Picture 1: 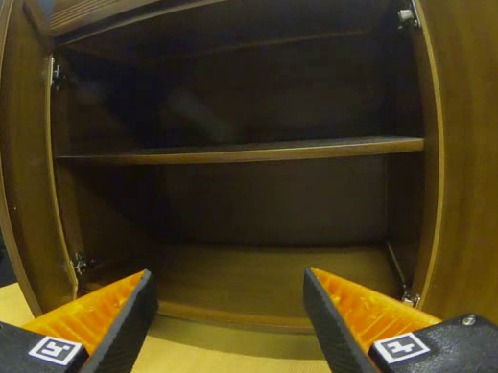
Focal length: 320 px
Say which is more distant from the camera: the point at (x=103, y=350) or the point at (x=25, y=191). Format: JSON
{"estimate": "point at (x=25, y=191)"}
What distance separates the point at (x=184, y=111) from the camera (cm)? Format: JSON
{"estimate_cm": 54}
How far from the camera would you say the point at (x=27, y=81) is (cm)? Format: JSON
{"estimate_cm": 25}
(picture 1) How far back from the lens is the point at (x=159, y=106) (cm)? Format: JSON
{"estimate_cm": 55}
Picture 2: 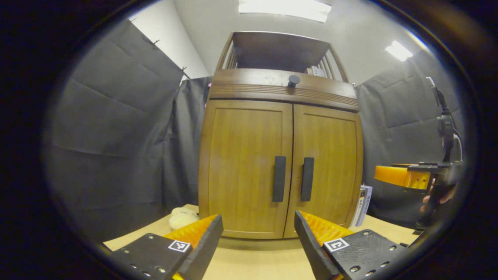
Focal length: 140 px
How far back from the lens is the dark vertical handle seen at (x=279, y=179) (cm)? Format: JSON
{"estimate_cm": 39}
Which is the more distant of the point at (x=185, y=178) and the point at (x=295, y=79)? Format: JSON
{"estimate": "point at (x=185, y=178)"}
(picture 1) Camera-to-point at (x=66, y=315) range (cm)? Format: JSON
{"estimate_cm": 10}
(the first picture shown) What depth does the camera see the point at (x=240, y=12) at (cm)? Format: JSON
{"estimate_cm": 29}
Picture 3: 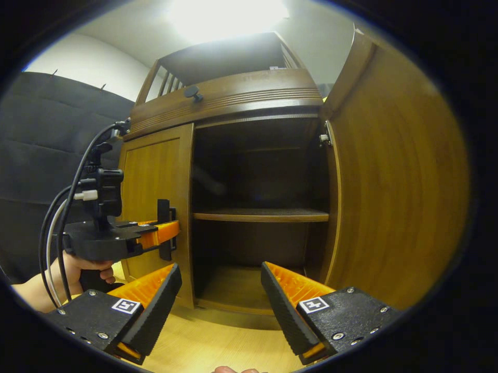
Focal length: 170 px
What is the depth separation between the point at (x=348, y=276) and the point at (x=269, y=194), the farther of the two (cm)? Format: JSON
{"estimate_cm": 36}
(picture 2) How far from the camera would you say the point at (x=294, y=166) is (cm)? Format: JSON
{"estimate_cm": 40}
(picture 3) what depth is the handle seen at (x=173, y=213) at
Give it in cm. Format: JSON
{"estimate_cm": 25}
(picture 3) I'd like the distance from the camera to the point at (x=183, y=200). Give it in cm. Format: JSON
{"estimate_cm": 25}
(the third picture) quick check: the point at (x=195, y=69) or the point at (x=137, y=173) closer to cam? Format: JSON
{"estimate": "point at (x=137, y=173)"}
